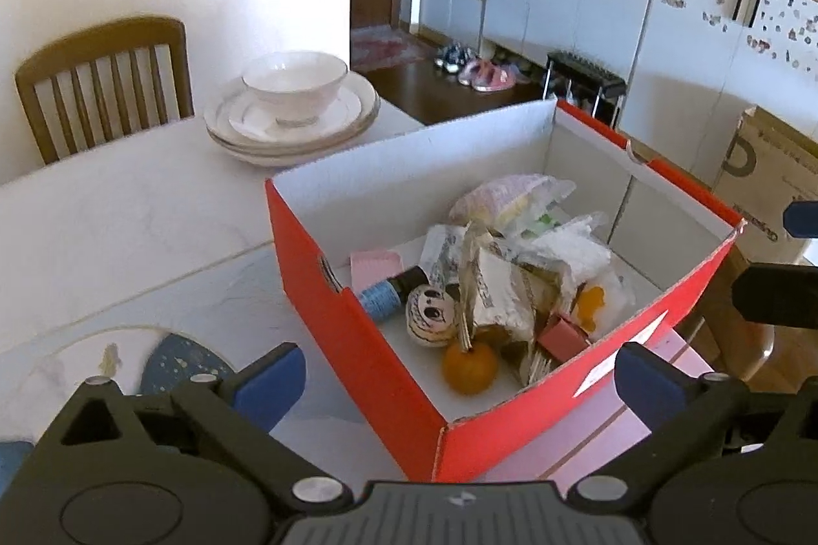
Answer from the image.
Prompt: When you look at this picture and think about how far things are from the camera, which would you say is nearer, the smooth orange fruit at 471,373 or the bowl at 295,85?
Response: The smooth orange fruit is closer to the camera.

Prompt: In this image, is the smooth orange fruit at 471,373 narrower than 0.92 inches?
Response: No

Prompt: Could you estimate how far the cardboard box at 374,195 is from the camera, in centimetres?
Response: Looks like 36.4 centimetres.

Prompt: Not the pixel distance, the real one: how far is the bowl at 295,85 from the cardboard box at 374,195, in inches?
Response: About 8.0 inches apart.

